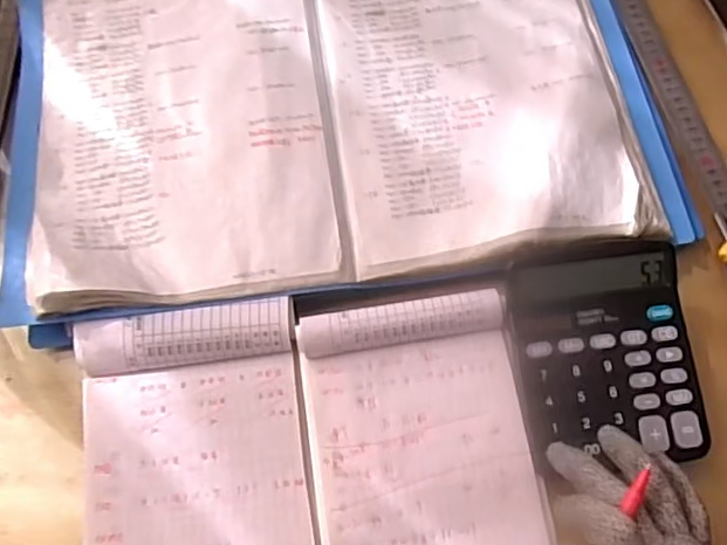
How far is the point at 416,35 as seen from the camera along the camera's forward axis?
533 millimetres

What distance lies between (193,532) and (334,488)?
8.7 cm

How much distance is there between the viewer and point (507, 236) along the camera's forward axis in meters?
0.453

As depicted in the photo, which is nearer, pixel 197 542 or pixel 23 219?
pixel 197 542

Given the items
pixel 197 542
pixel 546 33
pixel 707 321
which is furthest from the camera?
pixel 546 33

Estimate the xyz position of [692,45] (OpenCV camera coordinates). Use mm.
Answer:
(284, -196, 557)

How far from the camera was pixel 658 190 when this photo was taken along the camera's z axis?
485 millimetres

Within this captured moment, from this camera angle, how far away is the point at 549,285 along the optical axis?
0.437m

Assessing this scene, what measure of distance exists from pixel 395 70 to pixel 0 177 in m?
0.311

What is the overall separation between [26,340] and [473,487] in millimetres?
316

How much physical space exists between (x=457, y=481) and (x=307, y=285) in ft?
0.521

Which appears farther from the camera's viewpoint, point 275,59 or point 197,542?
point 275,59

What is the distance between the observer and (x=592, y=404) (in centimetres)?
42.2

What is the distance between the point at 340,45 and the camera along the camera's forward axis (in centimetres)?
53.0

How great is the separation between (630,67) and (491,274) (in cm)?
22.7

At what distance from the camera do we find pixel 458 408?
0.434m

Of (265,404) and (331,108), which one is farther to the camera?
(331,108)

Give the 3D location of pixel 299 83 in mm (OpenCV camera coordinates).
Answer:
(-50, -147, 518)

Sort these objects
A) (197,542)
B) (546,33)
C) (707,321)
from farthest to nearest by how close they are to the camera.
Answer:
(546,33)
(707,321)
(197,542)

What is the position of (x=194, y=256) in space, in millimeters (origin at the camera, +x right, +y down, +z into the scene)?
(-114, -11, 462)

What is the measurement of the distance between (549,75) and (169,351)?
0.344m

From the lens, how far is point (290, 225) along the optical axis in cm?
47.1

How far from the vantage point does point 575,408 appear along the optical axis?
0.422 metres
